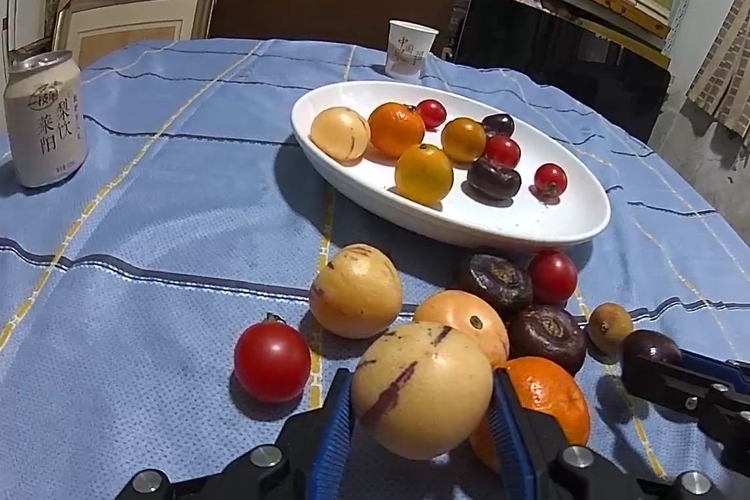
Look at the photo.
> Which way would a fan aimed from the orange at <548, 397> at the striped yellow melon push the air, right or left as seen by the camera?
left
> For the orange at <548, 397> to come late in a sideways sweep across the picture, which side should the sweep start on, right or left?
left
